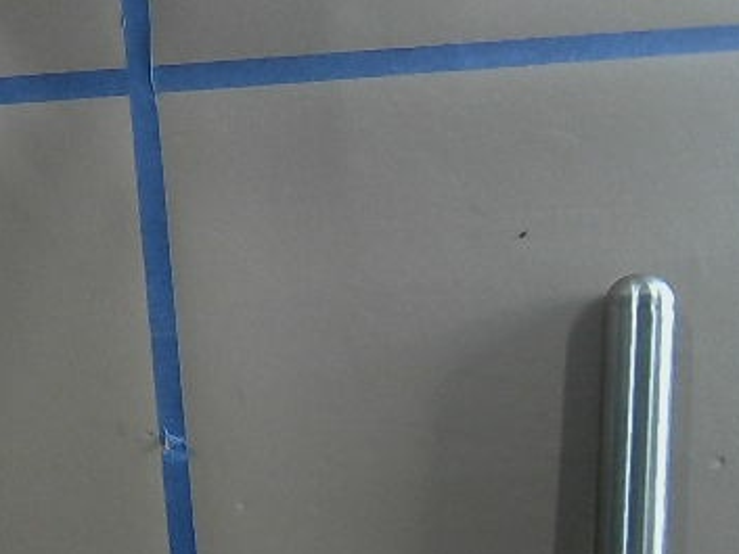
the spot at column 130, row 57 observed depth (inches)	14.1
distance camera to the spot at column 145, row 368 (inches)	13.9
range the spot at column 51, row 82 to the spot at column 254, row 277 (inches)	4.0
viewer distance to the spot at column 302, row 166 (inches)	14.4
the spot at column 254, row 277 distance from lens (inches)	14.2
